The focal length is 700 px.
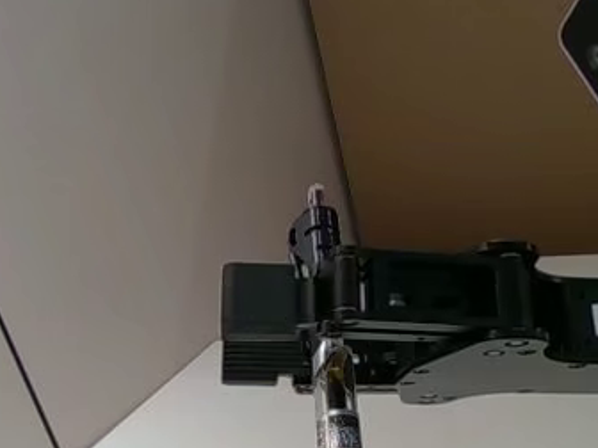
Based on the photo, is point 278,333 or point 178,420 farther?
point 178,420

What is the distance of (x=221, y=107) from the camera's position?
80.9cm

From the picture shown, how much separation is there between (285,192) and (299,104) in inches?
5.12

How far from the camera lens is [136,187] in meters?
0.69

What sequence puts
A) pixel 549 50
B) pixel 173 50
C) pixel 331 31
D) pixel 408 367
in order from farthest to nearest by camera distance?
pixel 331 31 → pixel 549 50 → pixel 173 50 → pixel 408 367

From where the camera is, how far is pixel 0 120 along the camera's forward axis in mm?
561

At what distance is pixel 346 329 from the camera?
0.552ft

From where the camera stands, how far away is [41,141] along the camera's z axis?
59.3 centimetres

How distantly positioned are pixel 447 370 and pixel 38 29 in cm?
52.1

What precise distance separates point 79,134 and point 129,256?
12.2cm

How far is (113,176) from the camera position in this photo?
2.163 feet

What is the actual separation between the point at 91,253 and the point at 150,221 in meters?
0.08

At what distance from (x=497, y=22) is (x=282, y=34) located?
273 mm

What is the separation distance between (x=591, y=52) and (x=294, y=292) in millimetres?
184

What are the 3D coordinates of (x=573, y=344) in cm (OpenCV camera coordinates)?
(7.4, 3.2, 18.5)

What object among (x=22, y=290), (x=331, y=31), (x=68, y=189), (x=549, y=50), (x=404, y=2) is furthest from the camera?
(x=331, y=31)

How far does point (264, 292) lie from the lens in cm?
16.5

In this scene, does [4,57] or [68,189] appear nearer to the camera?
[4,57]

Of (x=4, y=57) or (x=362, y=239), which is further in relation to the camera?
(x=362, y=239)

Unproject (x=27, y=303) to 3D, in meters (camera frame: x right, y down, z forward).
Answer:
(-0.219, 0.064, 0.569)

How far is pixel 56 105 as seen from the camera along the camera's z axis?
1.995ft

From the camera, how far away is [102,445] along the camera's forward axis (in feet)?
2.00

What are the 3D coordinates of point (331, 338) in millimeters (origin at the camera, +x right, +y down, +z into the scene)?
(8, 28, 171)
